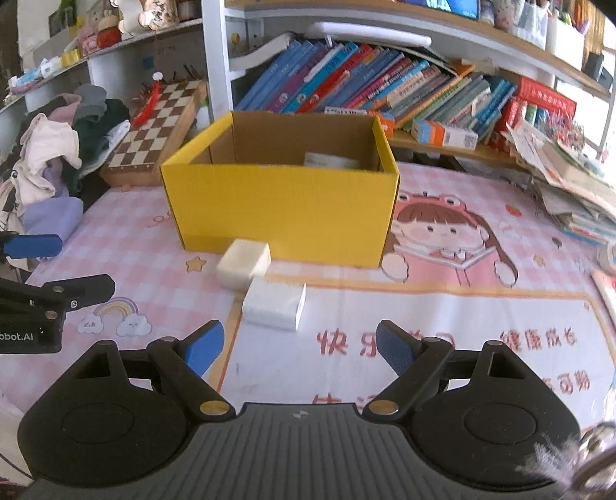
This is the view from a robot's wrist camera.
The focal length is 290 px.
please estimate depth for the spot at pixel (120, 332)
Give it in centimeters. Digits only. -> 25.2
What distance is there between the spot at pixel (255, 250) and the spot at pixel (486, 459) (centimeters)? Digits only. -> 28.0
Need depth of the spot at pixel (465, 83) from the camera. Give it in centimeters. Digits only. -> 46.1
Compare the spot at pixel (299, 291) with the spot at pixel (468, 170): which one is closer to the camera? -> spot at pixel (299, 291)
